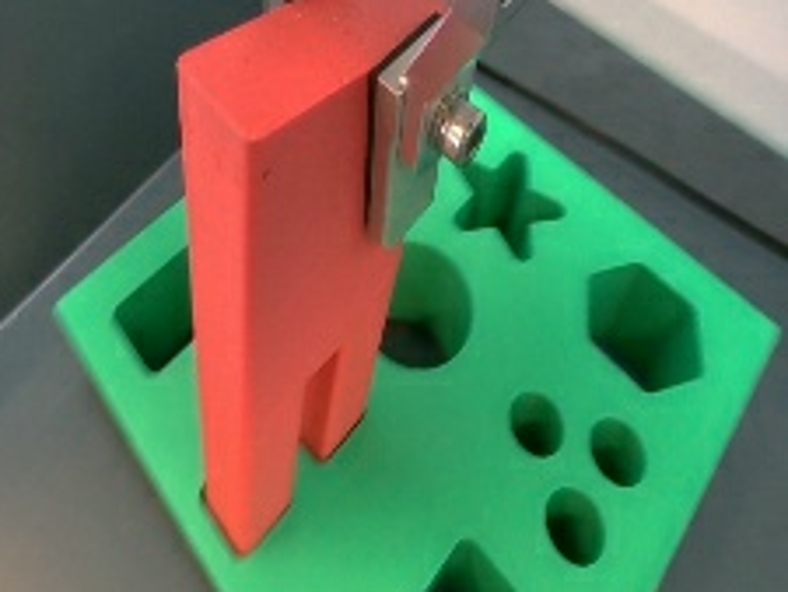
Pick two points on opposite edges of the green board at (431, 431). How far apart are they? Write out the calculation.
Real span ≈ 24.0 cm
Opposite edges: (207, 568), (701, 268)
Span in the image = √((701 − 207)² + (568 − 268)²) = 578 px
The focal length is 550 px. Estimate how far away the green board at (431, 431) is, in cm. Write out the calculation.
Distance = focal length × real span ÷ span in the image = 550 × 24.0 ÷ 578 = 22.8 cm
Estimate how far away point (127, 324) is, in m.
0.252
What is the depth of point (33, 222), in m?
0.290
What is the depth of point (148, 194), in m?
0.338
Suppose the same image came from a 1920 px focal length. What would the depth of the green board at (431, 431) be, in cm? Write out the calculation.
Distance = focal length × real span ÷ span in the image = 1920 × 24.0 ÷ 578 = 79.7 cm
